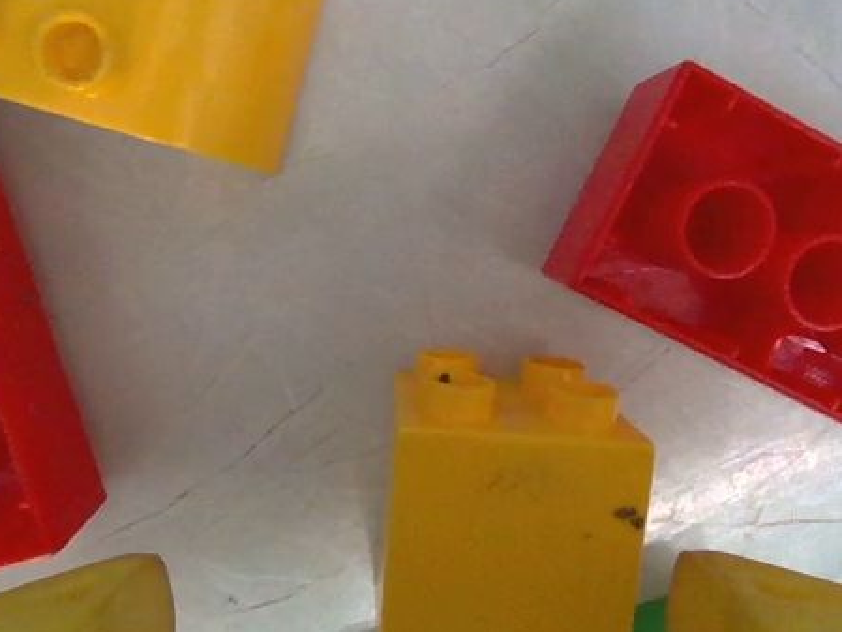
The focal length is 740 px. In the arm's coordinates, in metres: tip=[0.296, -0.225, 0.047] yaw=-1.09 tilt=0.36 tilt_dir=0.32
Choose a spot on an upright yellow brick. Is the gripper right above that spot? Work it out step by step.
Upright yellow brick: pixel (509, 567)
Going straight down, the gripper lands at: (419, 594)
Error right in the picture ≈ 0.011 m
Error up in the picture ≈ 0.004 m
Picture right, in the arm's axes = (cos(yaw), sin(yaw)) = (cos(-1.09), sin(-1.09)) = (0.462, -0.887)
Picture up, in the arm's axes = (-sin(yaw), cos(yaw)) = (0.887, 0.462)
Move = error right × picture right + error up × picture up = 0.011 × (0.462, -0.887) + 0.004 × (0.887, 0.462) = (0.009, -0.008) m
Target = tip + move = (0.296, -0.225) + (0.009, -0.008) = (0.305, -0.233) m
Length of the move = √(0.009² + (-0.008)²) = 0.012 m
Lined up (within 0.02 m)? 0.012 < 0.02, so yes
